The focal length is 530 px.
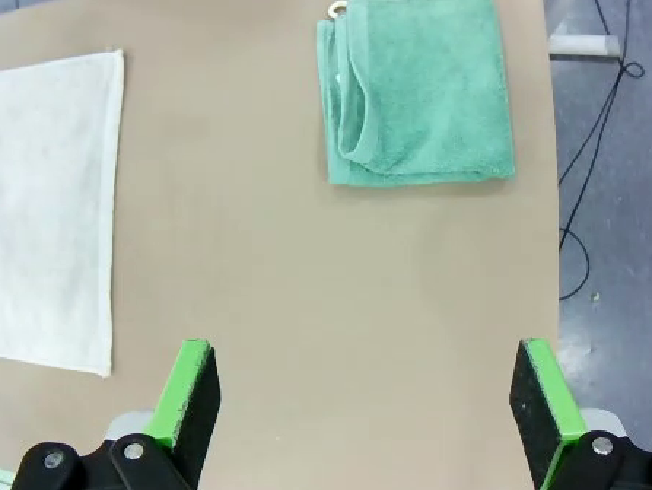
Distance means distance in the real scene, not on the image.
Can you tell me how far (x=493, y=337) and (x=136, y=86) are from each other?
45.2 centimetres

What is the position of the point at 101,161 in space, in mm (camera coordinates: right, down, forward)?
(-246, -89, 539)

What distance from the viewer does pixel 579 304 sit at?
1310mm

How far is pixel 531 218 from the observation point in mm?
476

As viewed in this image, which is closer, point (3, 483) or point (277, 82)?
point (277, 82)

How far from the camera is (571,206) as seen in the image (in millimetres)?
1315

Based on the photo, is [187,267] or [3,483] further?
[3,483]

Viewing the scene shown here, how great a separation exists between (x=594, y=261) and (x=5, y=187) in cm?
134.5

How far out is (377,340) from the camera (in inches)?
19.49

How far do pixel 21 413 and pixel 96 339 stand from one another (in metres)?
0.165

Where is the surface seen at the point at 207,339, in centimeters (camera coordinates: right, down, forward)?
(-11.9, 9.5, 52.0)

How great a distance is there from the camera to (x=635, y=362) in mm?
1284

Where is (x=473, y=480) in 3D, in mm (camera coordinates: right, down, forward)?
(144, 237, 480)

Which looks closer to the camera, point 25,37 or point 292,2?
point 292,2

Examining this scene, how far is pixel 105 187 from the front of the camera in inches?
21.17

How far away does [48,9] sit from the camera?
55.8 cm

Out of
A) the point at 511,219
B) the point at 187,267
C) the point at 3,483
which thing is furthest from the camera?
the point at 3,483

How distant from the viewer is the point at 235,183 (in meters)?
0.517

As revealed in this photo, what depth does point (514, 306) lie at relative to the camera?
47.7cm

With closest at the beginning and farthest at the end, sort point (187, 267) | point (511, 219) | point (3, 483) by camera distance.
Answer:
1. point (511, 219)
2. point (187, 267)
3. point (3, 483)

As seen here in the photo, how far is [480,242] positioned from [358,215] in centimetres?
11.9

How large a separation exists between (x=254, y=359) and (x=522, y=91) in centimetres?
37.3

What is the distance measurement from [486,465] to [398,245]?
238 mm
